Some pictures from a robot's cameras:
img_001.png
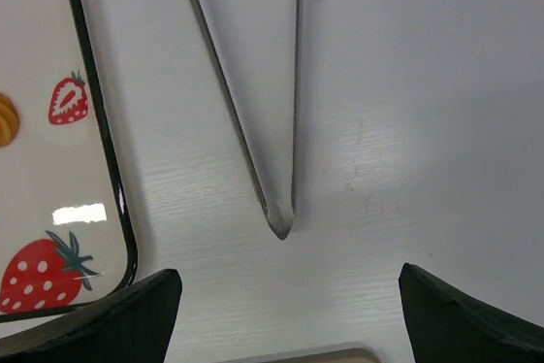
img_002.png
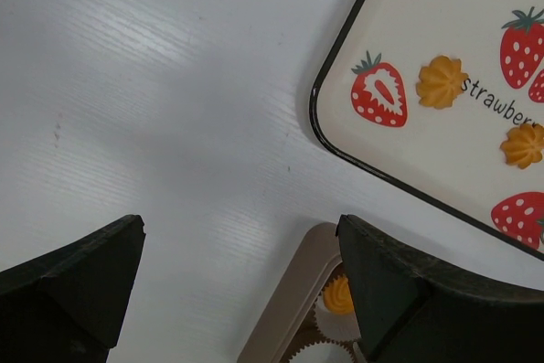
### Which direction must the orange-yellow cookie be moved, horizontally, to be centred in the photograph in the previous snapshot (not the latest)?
right

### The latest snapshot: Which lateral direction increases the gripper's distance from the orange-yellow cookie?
left

